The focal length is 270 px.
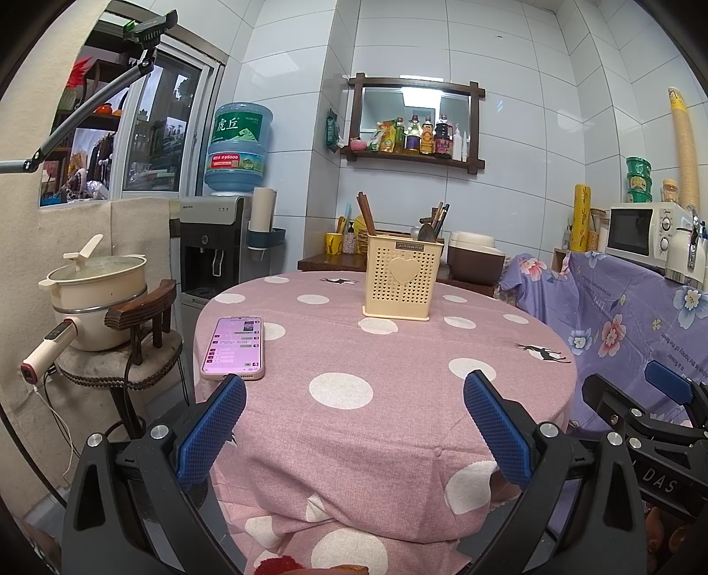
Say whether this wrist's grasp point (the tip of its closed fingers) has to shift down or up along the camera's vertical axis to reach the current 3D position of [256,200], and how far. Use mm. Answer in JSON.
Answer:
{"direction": "up", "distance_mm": 389}

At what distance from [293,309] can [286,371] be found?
0.727ft

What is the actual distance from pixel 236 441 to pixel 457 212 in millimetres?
1425

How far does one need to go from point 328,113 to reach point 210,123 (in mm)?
578

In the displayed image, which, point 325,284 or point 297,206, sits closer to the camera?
point 325,284

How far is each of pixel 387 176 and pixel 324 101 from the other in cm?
53.8

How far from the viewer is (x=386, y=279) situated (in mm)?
503

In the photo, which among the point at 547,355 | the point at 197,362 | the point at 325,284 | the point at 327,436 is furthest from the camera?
the point at 325,284

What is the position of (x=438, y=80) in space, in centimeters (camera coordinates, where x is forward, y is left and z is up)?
(113.3, -48.0, 124.5)

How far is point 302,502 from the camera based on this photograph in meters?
0.191

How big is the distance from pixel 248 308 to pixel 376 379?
0.308m

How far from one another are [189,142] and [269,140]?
0.386 metres

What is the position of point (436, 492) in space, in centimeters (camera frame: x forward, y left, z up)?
(18.8, -7.3, -17.4)

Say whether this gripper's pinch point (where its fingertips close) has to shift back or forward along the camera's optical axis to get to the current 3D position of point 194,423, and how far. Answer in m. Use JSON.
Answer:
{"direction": "back", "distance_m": 0.060}

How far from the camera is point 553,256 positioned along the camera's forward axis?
1242 mm

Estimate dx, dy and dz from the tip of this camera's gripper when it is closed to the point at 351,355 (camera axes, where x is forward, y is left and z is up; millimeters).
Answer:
(236, 5, -46)

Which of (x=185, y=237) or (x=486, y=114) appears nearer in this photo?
(x=185, y=237)

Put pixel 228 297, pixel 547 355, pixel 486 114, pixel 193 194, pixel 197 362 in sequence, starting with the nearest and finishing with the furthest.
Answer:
pixel 197 362, pixel 547 355, pixel 228 297, pixel 193 194, pixel 486 114

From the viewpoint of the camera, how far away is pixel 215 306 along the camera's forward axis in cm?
48.6

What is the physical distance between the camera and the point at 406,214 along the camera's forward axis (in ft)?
4.588

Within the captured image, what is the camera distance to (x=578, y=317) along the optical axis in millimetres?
858

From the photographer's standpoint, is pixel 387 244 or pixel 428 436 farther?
pixel 387 244

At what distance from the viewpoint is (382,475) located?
7.56 inches

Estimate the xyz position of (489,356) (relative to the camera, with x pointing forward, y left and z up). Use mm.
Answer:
(387, -214, -95)

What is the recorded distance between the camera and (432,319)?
1.754 ft

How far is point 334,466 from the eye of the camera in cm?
19.7

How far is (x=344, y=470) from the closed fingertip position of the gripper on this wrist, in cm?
12.9
